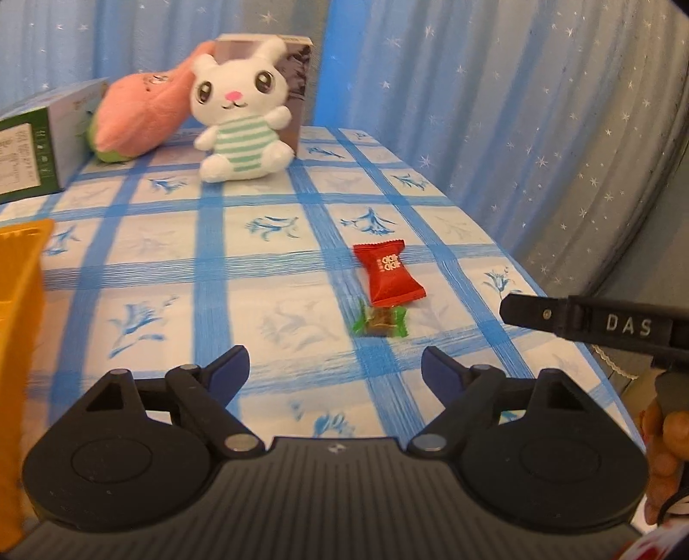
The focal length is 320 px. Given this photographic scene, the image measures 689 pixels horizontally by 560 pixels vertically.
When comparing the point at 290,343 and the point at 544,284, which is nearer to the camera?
the point at 290,343

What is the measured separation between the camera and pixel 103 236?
27.0cm

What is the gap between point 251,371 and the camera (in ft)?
0.68

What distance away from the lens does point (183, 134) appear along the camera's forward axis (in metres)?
0.50

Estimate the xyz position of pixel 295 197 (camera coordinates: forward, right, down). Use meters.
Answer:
(0.381, -0.049, -0.091)

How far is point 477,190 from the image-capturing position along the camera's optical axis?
76.6 cm

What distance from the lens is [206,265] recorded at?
0.887ft

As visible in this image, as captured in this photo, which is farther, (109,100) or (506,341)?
(109,100)

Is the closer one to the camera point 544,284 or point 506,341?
point 506,341

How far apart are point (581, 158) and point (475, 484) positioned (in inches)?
42.97

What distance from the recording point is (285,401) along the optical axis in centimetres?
19.5

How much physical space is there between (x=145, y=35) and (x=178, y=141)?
1.045ft

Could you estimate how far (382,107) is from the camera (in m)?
0.64

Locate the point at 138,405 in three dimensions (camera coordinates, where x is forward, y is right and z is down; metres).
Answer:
(0.067, -0.051, 0.035)

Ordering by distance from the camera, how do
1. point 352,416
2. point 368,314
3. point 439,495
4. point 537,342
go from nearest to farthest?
point 439,495
point 352,416
point 368,314
point 537,342

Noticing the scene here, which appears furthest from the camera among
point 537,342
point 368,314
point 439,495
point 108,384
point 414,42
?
point 414,42

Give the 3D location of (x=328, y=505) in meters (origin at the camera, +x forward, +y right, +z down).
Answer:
(0.044, -0.001, 0.039)

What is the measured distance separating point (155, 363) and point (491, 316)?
294mm

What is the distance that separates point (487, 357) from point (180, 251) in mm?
292

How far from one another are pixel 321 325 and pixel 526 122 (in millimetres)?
785

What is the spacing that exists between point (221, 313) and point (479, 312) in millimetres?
234

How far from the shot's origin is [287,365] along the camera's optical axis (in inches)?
8.49

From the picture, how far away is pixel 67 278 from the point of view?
222mm
